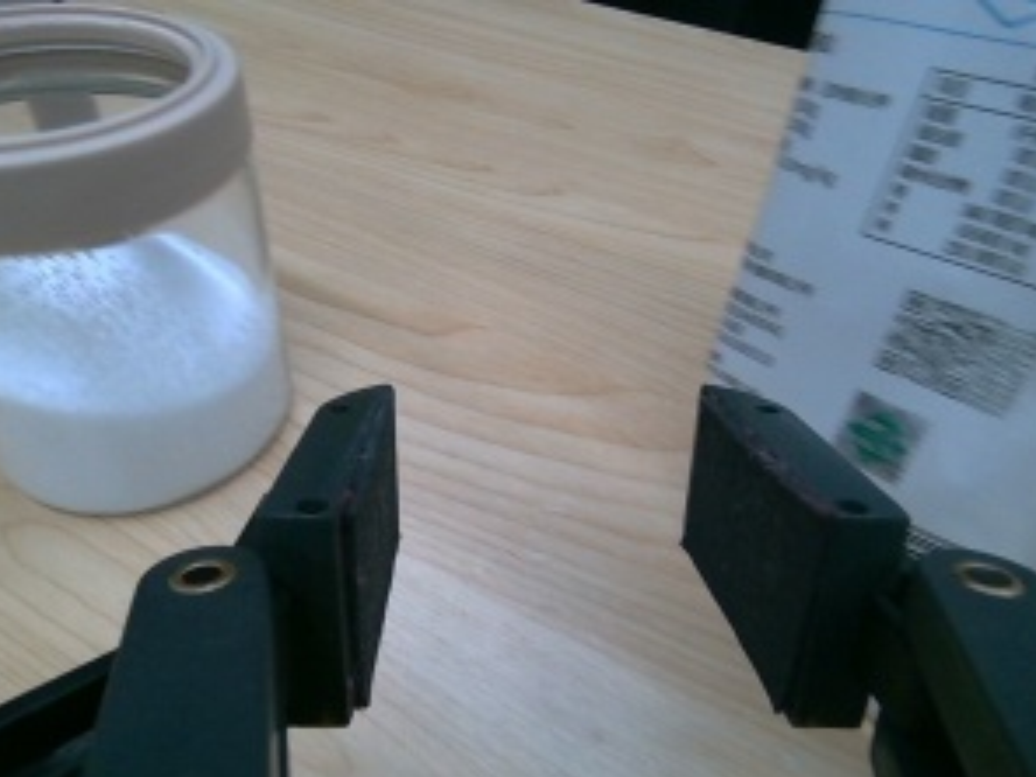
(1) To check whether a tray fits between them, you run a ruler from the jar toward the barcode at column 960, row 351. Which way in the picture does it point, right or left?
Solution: right
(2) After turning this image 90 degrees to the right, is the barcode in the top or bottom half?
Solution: bottom
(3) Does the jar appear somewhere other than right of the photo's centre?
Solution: yes
